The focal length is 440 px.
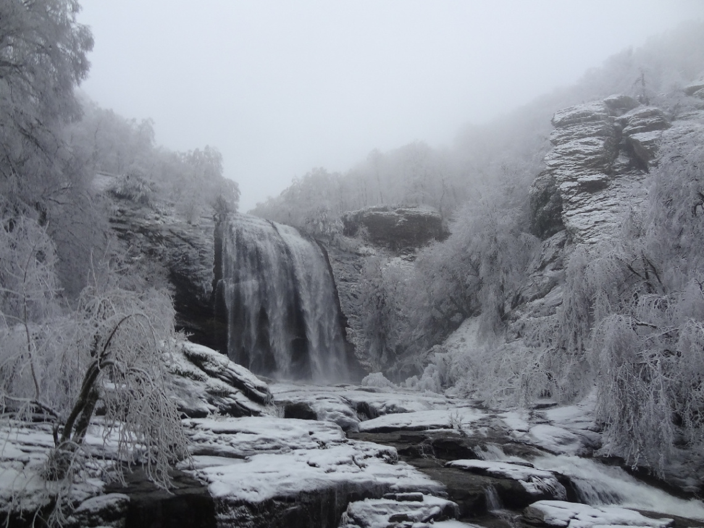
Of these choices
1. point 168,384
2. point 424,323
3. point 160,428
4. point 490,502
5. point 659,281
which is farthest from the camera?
point 424,323

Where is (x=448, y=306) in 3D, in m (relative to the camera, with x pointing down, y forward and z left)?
(2.18, 22.78, -4.95)

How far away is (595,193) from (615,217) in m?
3.54

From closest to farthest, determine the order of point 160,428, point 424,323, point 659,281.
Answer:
point 160,428
point 659,281
point 424,323

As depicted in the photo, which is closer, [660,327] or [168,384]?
[168,384]

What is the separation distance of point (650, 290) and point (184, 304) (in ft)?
59.2

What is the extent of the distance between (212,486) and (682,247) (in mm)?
8868

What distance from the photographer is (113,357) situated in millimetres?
4207

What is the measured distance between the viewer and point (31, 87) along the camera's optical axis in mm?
10883

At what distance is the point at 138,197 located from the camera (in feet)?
70.8

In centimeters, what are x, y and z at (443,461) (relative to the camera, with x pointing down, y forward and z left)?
(349, 785, -161)

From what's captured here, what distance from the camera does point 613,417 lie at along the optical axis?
709 cm

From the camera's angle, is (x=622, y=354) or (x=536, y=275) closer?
(x=622, y=354)

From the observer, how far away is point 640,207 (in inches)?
406

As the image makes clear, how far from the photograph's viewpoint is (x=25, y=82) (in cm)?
1098

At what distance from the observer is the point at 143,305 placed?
473 cm

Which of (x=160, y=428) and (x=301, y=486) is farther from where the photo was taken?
(x=301, y=486)

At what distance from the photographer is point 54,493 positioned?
3943 millimetres

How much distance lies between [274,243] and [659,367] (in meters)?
19.7

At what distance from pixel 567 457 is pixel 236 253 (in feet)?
58.7

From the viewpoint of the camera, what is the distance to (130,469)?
484 cm

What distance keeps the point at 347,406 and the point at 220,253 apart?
1332cm

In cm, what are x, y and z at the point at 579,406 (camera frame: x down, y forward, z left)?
(328, 1026, -525)
